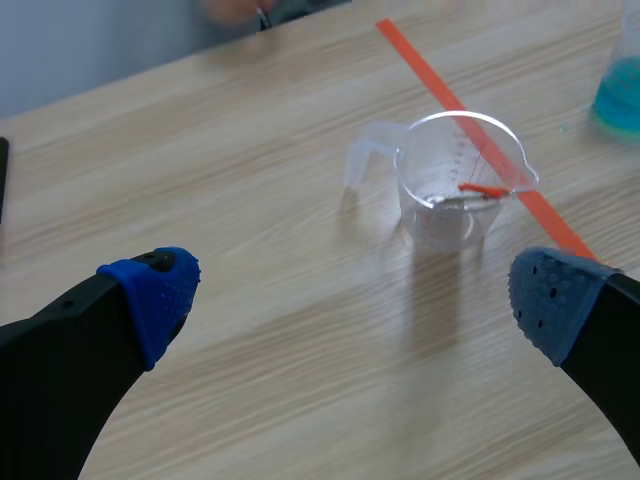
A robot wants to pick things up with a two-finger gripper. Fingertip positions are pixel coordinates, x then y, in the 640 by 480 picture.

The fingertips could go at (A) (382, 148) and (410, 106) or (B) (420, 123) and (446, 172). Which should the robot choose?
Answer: B

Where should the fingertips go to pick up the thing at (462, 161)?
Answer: [[451, 204], [473, 246]]

